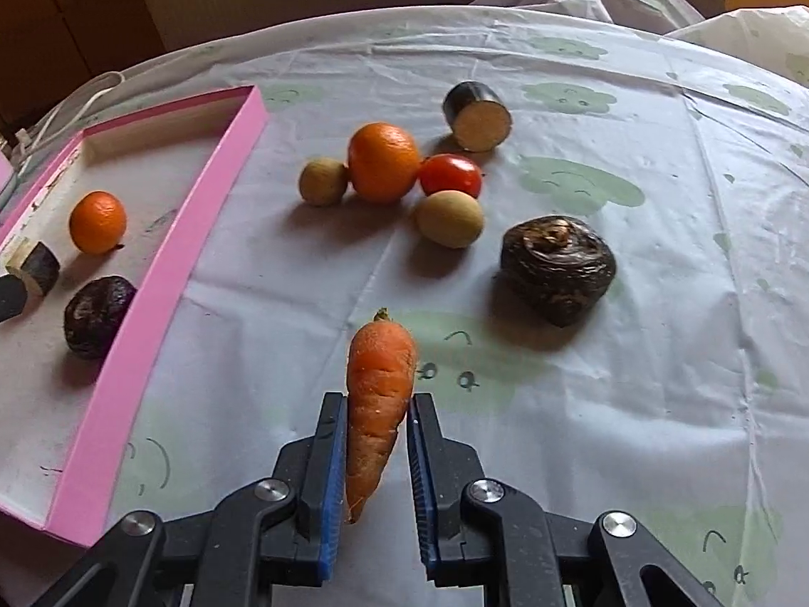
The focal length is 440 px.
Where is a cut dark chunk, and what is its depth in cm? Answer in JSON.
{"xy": [476, 117], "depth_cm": 22.1}
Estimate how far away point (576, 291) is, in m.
0.147
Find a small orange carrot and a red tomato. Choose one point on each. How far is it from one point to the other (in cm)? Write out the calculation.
Small orange carrot: pixel (379, 389), depth ~ 11.7 cm
Red tomato: pixel (450, 175), depth ~ 19.9 cm
Difference in the image plane ~ 8.8 cm
Depth difference = 19.9 - 11.7 = 8.2 cm
Straight-line distance = sqrt(difference in the image plane**2 + depth difference**2) = sqrt(8.8**2 + 8.2**2) = 12.0 cm
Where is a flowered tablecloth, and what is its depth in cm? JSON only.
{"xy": [699, 364], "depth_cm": 13.5}
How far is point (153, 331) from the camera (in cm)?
17.9
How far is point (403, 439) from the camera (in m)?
0.142
